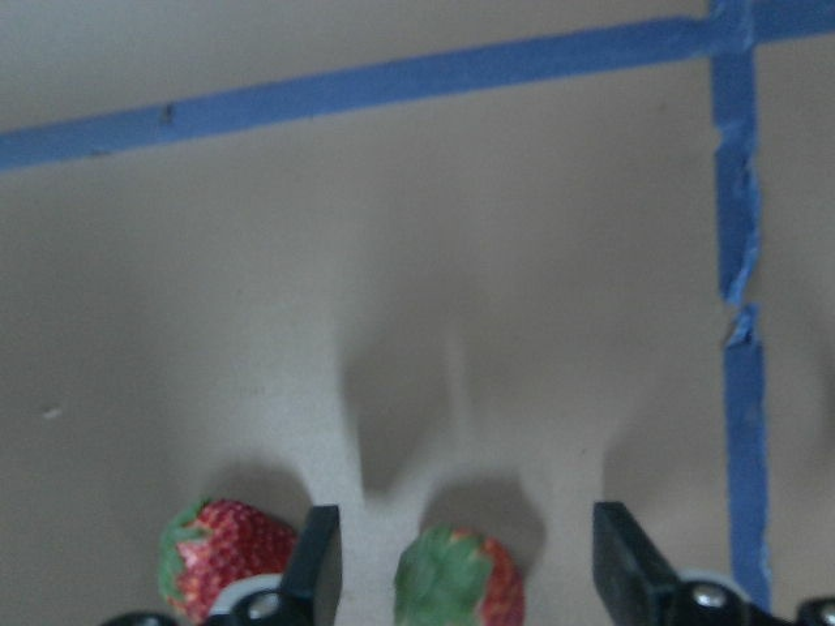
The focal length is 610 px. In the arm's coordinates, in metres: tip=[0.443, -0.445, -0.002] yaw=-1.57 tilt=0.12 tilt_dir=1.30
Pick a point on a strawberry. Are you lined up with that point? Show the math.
Strawberry: pixel (459, 579)
Where the gripper would land: (465, 532)
Offset right in the image ≈ 0.000 m
Offset up in the image ≈ -0.001 m
Image right, in the arm's axes = (cos(yaw), sin(yaw)) = (cos(-1.57), sin(-1.57)) = (0.001, -1.000)
Image up, in the arm's axes = (-sin(yaw), cos(yaw)) = (1.000, 0.001)
Move = offset right · image right + offset up · image up = 0.000 · (0.001, -1.000) + (-0.001) · (1.000, 0.001) = (-0.001, 0.000) m
Goal = tip + move = (0.443, -0.445) + (-0.001, 0.000) = (0.442, -0.445) m
Length of the move = √((-0.001)² + 0.000²) = 0.001 m
Lined up (within 0.02 m)? 0.001 < 0.02, so yes
